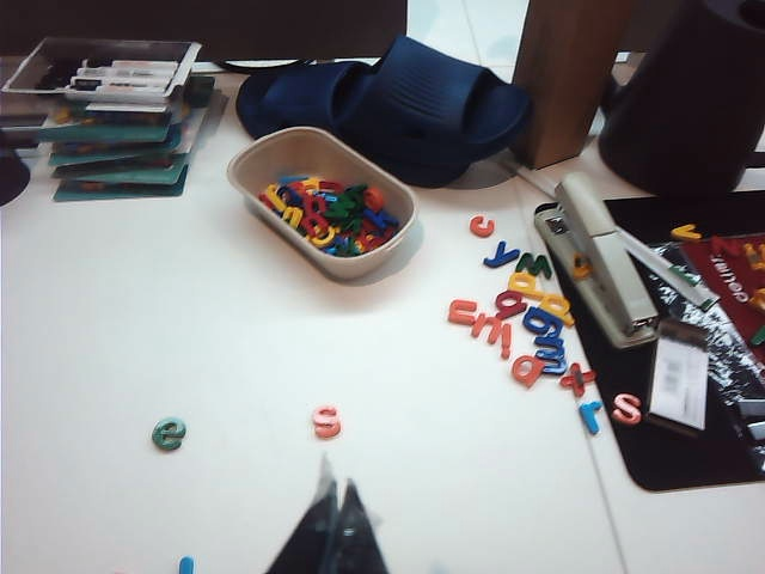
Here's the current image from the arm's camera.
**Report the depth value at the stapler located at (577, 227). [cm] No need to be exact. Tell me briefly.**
48 cm or so.

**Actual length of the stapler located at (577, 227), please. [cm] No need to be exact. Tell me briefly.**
around 15 cm

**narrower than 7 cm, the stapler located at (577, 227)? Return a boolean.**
True

